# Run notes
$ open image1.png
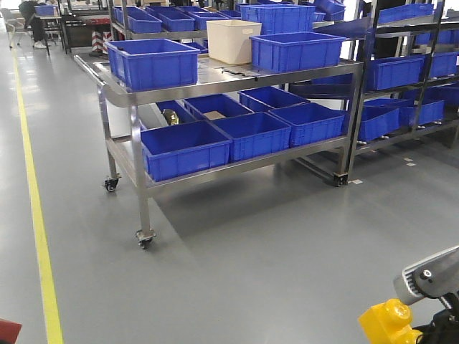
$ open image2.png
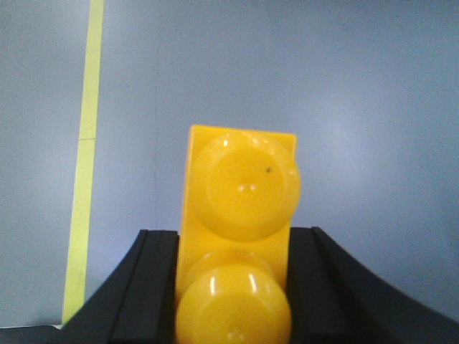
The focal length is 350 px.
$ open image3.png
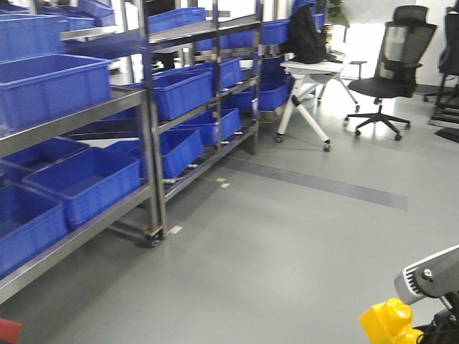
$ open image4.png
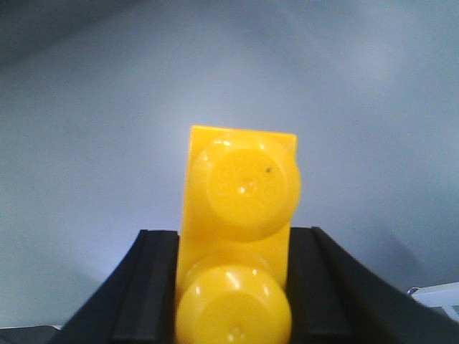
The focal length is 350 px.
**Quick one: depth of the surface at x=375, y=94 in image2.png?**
Depth: 1.32 m.

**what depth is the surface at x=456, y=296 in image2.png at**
The surface at x=456, y=296 in image2.png sits about 1.04 m away.

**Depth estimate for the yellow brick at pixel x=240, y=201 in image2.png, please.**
Approximately 0.09 m.

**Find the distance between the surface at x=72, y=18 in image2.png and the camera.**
It's 1.40 m away.

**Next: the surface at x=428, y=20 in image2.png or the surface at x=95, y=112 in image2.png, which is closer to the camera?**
The nearer one is the surface at x=95, y=112 in image2.png.

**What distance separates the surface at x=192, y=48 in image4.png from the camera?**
Roughly 1.36 m.

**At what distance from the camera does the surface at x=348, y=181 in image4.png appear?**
Depth: 1.18 m.

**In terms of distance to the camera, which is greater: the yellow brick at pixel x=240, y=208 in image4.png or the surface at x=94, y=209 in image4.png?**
The surface at x=94, y=209 in image4.png is deeper.

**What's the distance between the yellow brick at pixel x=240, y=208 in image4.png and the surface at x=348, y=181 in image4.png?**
Straight line: 1.15 m.

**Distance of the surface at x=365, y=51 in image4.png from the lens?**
I'd say 1.40 m.

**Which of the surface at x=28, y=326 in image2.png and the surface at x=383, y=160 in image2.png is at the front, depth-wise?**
Looks like the surface at x=28, y=326 in image2.png.

